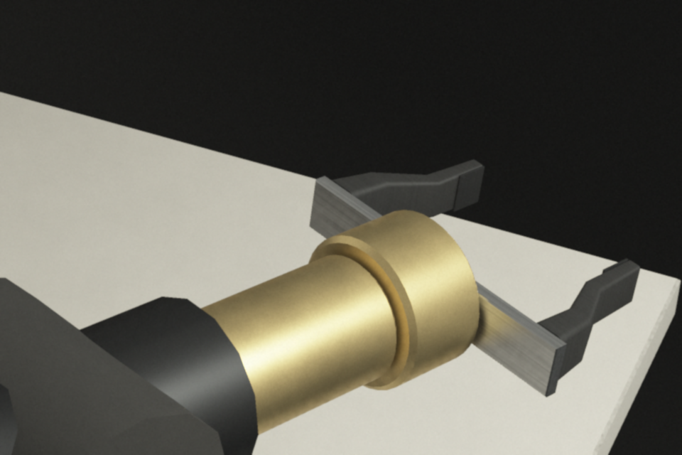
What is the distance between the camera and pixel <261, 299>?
approximately 70.2 cm
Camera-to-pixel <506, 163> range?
approximately 247.9 cm
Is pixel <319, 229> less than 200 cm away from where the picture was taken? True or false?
true
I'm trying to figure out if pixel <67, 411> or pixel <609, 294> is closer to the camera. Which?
pixel <67, 411>
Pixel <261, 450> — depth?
approximately 101.7 cm
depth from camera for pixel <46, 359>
approximately 62.8 cm
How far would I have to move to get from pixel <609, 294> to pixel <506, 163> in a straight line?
approximately 171.5 cm
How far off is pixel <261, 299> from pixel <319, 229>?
approximately 10.9 cm
